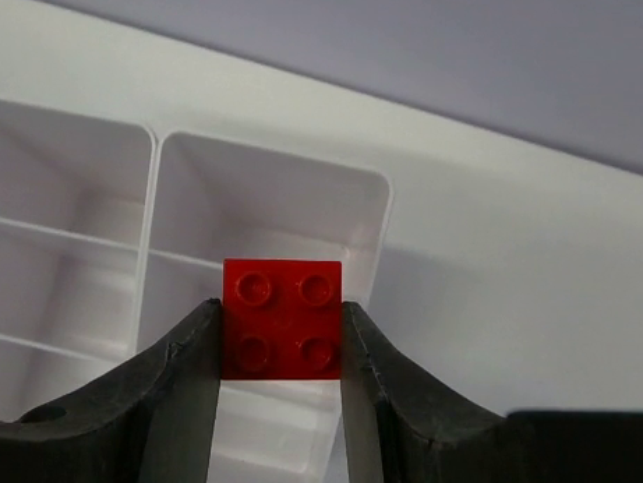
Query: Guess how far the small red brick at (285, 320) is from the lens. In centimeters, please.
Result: 14.4 centimeters, roughly.
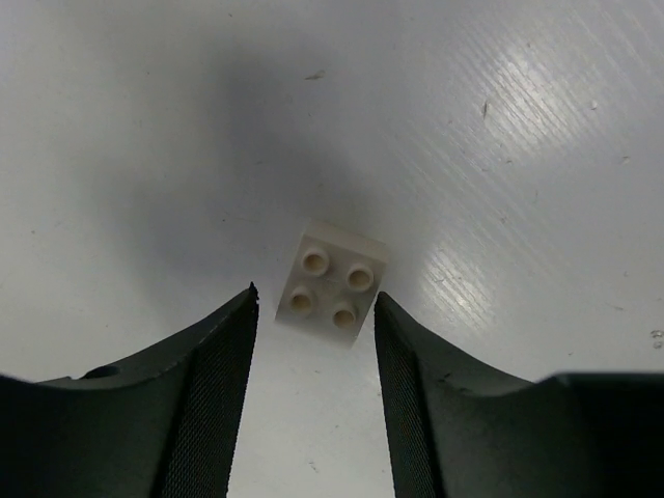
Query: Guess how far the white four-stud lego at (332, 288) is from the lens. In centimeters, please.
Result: 14.3 centimeters, roughly.
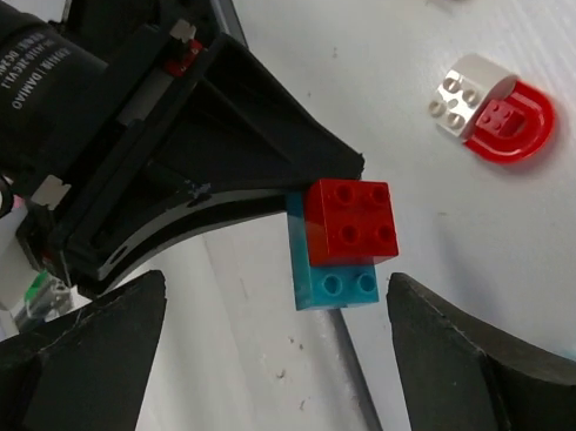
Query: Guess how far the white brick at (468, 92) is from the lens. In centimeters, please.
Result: 27.9 centimeters, roughly.
